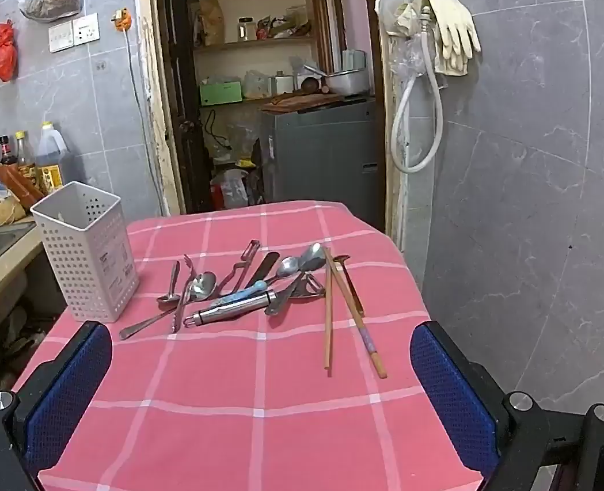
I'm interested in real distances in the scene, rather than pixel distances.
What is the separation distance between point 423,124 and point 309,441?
3.205 feet

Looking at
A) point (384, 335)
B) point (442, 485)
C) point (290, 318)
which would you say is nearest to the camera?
point (442, 485)

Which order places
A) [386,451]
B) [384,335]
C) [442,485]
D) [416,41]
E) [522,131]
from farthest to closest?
1. [416,41]
2. [522,131]
3. [384,335]
4. [386,451]
5. [442,485]

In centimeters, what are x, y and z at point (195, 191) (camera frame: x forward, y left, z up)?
(176.8, 55.0, 28.0)

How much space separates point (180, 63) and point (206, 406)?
67.94 inches

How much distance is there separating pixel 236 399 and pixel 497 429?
10.72 inches

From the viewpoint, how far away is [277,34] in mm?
1961

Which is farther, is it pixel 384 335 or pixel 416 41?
pixel 416 41

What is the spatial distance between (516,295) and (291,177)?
0.976m

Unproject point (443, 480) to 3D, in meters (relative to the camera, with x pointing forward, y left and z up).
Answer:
(0.210, -0.112, -0.177)

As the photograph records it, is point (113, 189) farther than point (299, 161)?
No

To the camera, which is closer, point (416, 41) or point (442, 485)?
point (442, 485)

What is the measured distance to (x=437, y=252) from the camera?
1.138 m

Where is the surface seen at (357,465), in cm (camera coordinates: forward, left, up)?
(23.3, -4.8, -16.8)

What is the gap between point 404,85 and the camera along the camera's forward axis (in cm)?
95.9

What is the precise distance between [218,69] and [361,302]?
2.125m

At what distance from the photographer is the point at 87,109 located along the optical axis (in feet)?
2.778

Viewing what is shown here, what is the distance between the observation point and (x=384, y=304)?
0.411 meters

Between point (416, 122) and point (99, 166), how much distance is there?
97.3cm

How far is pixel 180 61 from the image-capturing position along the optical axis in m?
1.541

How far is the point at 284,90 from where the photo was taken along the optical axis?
2.054 metres

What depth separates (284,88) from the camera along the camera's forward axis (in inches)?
80.81

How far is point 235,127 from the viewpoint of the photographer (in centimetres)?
214.6
